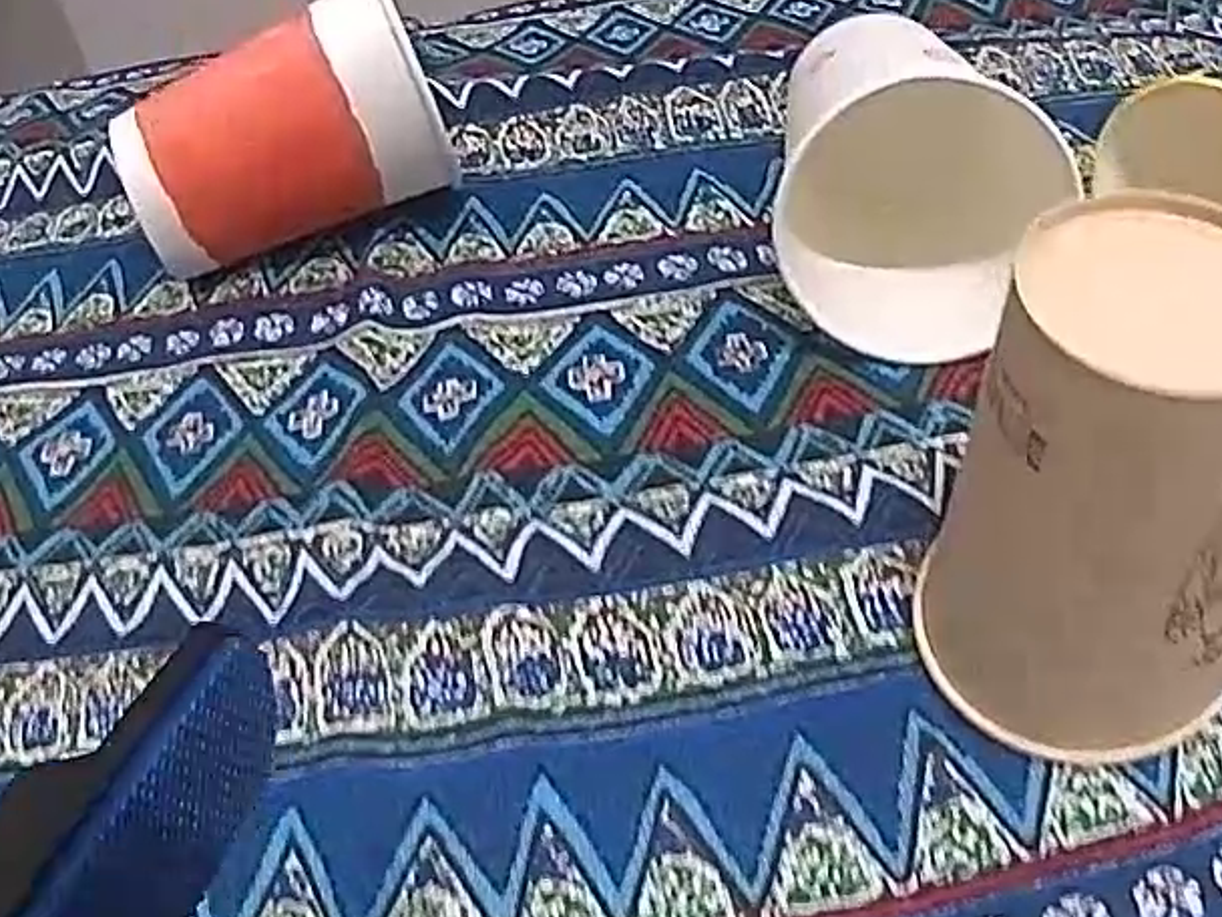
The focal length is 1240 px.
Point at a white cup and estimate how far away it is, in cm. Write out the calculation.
Position in the image: (921, 169)
Edge pixels: (820, 324), (972, 66)
Size in the image = sqrt((972 - 820)^2 + (324 - 66)^2) = 299 px
Physical size: about 7.4 cm
Depth = focal length * physical size / size in the image = 1240 * 7.4 / 299 = 30.7 cm
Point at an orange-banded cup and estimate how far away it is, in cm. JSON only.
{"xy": [318, 125], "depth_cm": 32.2}
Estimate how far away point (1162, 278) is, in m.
0.190
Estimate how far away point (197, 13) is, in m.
1.086
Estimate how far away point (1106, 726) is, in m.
0.209
